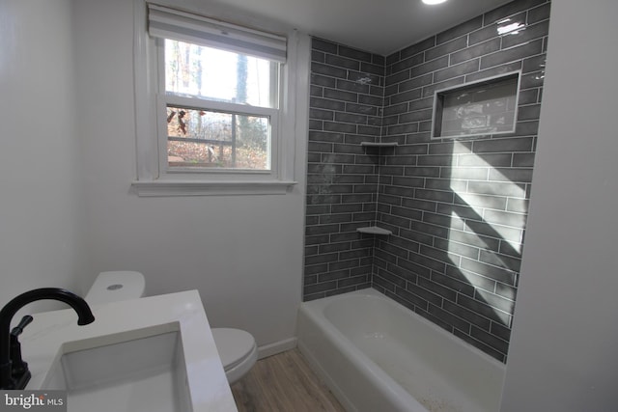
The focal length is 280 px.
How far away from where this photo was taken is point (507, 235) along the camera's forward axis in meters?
1.60

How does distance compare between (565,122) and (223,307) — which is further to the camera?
(223,307)

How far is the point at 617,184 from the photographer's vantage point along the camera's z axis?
1.92 ft

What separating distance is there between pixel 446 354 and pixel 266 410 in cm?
123

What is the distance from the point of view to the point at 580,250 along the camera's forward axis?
643 mm

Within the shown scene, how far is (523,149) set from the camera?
1.50 metres

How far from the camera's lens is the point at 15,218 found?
0.85 m

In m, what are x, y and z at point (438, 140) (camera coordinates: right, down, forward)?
(0.91, -0.46, 1.96)

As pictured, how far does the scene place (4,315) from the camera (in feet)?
1.89

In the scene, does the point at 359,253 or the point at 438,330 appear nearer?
the point at 438,330

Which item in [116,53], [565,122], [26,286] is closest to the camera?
[565,122]

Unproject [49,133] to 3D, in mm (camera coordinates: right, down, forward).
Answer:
(-1031, -288, 1112)

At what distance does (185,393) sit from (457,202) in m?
1.82

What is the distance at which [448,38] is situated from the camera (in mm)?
1870

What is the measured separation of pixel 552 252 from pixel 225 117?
6.03 ft

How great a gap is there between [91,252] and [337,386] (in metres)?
1.68

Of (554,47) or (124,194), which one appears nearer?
(554,47)

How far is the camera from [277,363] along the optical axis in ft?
6.97

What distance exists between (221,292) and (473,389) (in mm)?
1728

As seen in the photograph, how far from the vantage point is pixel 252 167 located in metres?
2.04

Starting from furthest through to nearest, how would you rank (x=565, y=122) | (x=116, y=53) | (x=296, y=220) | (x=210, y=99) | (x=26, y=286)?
(x=296, y=220) > (x=210, y=99) > (x=116, y=53) > (x=26, y=286) > (x=565, y=122)

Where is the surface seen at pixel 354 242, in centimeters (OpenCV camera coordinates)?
(40, 32, 246)

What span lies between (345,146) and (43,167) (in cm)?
182
